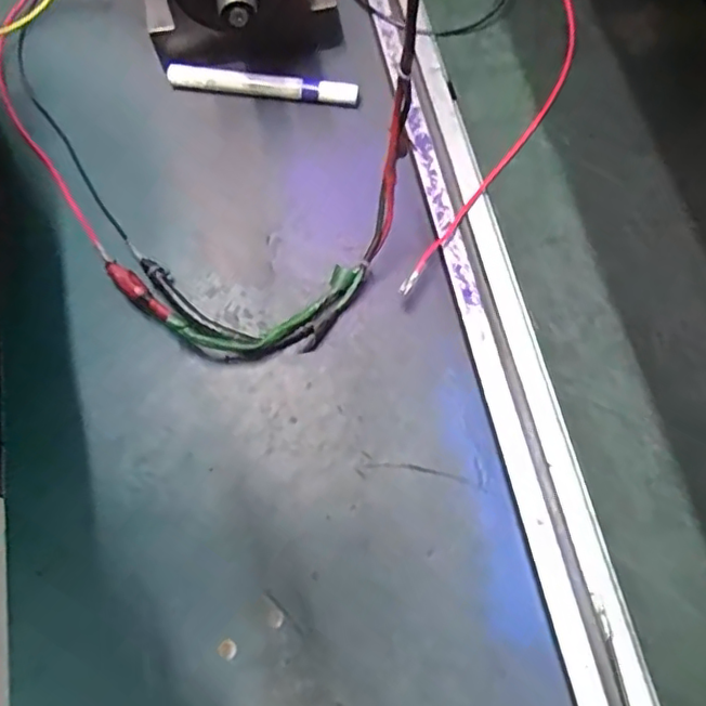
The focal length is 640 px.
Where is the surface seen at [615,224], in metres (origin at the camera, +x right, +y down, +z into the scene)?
(0.182, -0.089, 0.444)

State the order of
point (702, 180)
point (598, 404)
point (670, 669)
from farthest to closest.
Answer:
point (702, 180), point (598, 404), point (670, 669)

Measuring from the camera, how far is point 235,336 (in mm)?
405

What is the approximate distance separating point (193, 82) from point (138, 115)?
0.050 metres

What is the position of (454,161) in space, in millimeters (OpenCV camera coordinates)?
(74, -139, 465)

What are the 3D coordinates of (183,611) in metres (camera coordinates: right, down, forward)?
(-0.096, 0.146, 0.361)

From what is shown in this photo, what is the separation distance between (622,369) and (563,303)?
0.056 meters

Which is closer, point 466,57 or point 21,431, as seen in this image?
point 21,431

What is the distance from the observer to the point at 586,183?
45.9 centimetres

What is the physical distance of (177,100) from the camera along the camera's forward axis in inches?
19.51

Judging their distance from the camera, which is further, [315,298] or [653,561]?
[315,298]

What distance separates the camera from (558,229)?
444 mm

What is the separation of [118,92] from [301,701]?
45.1 cm

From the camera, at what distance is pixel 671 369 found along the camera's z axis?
1.322ft

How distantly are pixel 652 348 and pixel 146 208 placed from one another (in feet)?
1.176

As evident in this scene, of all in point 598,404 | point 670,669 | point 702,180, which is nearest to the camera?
point 670,669

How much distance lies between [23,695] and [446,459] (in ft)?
0.849

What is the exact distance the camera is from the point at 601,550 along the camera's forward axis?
14.51 inches

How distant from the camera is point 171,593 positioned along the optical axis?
36.4 centimetres

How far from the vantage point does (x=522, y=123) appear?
479 millimetres

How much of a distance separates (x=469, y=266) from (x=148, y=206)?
234 millimetres

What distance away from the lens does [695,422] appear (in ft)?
1.280
